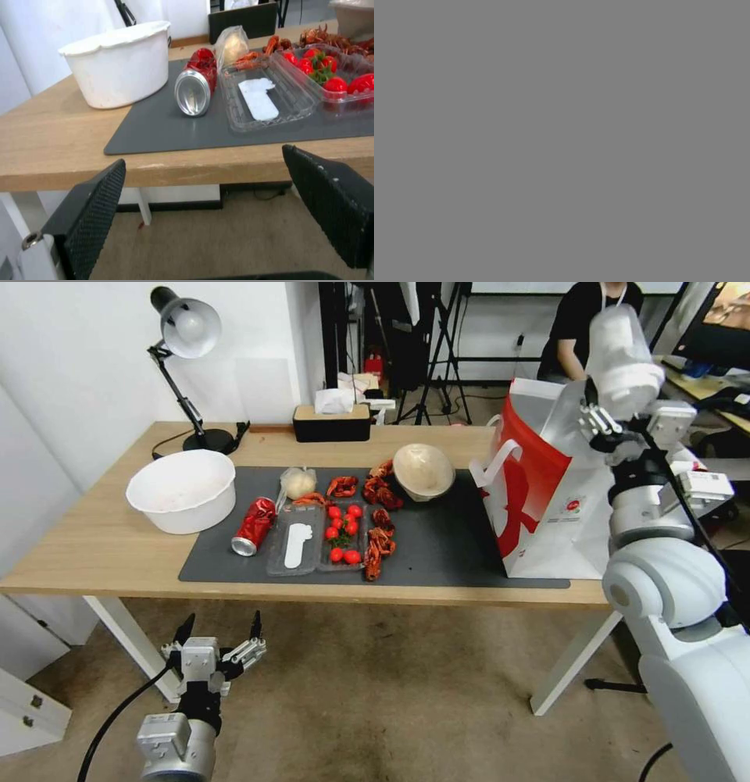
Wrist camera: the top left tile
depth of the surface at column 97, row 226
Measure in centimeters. 9
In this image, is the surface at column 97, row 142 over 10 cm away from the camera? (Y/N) Y
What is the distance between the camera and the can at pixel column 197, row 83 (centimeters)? 28
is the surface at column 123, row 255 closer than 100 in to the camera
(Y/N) Y
